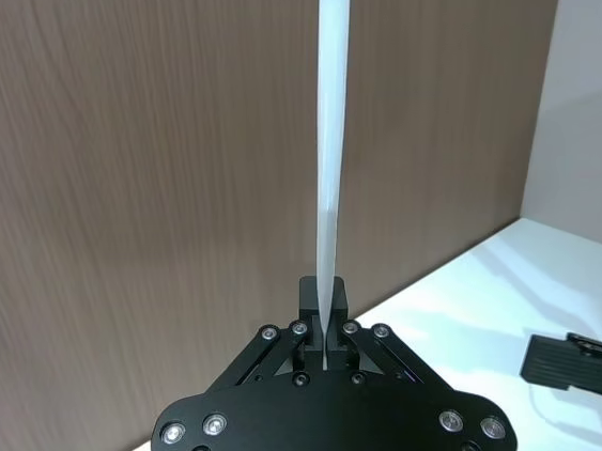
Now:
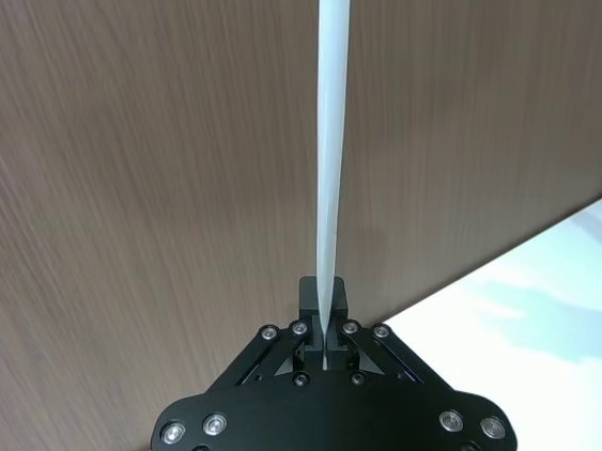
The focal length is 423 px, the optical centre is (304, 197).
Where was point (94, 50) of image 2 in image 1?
[54, 114]
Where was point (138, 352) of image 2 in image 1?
[78, 381]
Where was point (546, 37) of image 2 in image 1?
[440, 103]
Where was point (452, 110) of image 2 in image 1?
[364, 161]
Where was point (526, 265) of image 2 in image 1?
[432, 293]
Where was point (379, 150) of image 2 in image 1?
[301, 195]
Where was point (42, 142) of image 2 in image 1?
[1, 191]
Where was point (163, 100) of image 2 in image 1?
[112, 155]
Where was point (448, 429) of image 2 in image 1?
on the gripper
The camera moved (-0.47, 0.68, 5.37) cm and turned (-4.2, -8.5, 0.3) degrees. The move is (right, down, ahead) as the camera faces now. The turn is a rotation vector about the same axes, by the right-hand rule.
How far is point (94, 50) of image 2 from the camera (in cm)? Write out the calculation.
In image 1: (54, 114)
Lens distortion: small
Without the rotation = (54, 114) rotated by (4.2, 8.5, -0.3) degrees = (129, 90)
Disparity in y = 90 - 50 = 40 px
Pixels from centre = 90 - 197 = -107 px
Depth = (focal length × move down - pixels from centre × move ahead) / disparity = (423 × 0.68 - (-107) × 5.37) / 40 = (287.64 - (-574.59)) / 40 = 862.23 / 40 = 21.6 cm
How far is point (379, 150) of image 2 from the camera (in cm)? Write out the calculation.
In image 1: (301, 195)
Lens distortion: small
Without the rotation = (301, 195) rotated by (4.2, 8.5, -0.3) degrees = (364, 164)
Disparity in x = 364 - 379 = -15 px
Pixels from centre = 364 - 304 = 60 px
Depth = (focal length × move right - pixels from centre × move ahead) / disparity = (423 × (-0.47) - 60 × 5.37) / (-15) = (-198.81 - 322.2) / (-15) = -521.01 / (-15) = 34.7 cm
